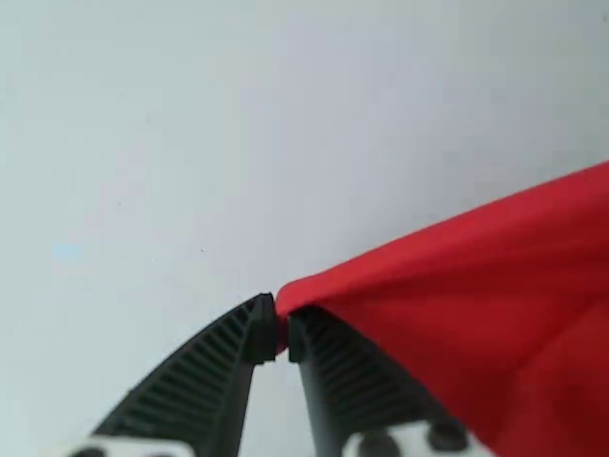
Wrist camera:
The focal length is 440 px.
(1) Is the point at (207, 72) more distant from the camera than 500 mm?
[a] Yes
[b] No
Solution: b
(2) Can you measure the point at (173, 12) to the point at (207, 72)?
[a] 51 mm
[b] 110 mm
[c] 235 mm
Solution: a
(3) Tell me the distance from the camera to the point at (296, 150).
[a] 73 mm
[b] 280 mm
[c] 143 mm
Solution: b
